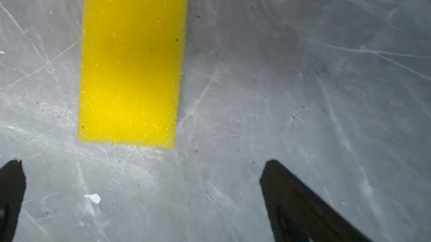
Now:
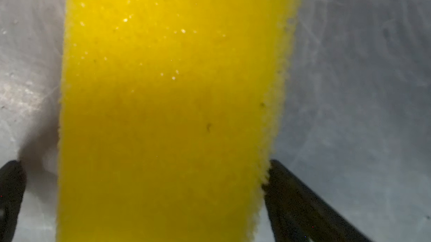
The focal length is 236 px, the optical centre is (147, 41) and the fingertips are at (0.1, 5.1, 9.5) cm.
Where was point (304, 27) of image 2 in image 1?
[207, 6]
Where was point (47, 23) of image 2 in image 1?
[72, 7]
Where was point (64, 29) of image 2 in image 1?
[81, 9]
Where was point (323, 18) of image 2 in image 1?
[217, 1]
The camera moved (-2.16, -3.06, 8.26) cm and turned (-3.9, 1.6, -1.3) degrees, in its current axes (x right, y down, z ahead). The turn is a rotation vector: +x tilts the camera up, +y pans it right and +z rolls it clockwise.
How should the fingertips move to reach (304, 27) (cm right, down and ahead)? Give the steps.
Match in image 1: (207, 6)
Lens distortion: small
Corrected for the turn = (207, 6) rotated by (3.9, -1.6, 1.3) degrees = (202, -9)
Shift in x = 202 - 304 = -102 px
Pixels from centre = 202 - 147 = 55 px
Depth = (focal length * move right - pixels from centre * move ahead) / shift = (236 * (-2.16) - 55 * 8.26) / (-102) = (-509.76 - 454.3) / (-102) = -964.06 / (-102) = 9.5 cm
Right of the camera = (x - centre x) * depth / focal length = (304 - 147) * 9.5 / 236 = 6.3 cm
Down from the camera = (y - centre y) * depth / focal length = (27 - 41) * 9.5 / 236 = -0.6 cm
Offset = (right, down, depth) - fingertips = (6.3, -0.6, 9.5) - (0.1, 5.1, 9.5) = (6.2, -5.7, 0.0) cm
Between the fingers? no
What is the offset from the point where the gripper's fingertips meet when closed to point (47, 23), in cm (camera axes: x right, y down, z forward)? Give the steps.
Match in image 1: (72, 7)
Lens distortion: small, but non-square pixels can throw off triangulation
Estimated depth ~ 9.2 cm
Right of the camera = (x - centre x) * depth / focal length = (47 - 147) * 9.2 / 236 = -3.9 cm
Down from the camera = (y - centre y) * depth / focal length = (23 - 41) * 9.2 / 236 = -0.7 cm
Offset = (right, down, depth) - fingertips = (-3.9, -0.7, 9.2) - (0.1, 5.1, 9.5) = (-4.0, -5.8, -0.3) cm
Between the fingers? no
